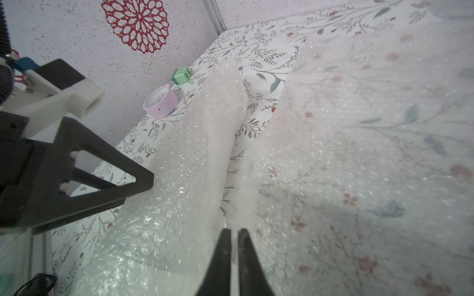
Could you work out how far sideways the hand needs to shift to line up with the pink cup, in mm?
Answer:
Best guess: 183 mm to the left.
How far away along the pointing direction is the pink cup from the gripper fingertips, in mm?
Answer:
I'd say 336 mm.
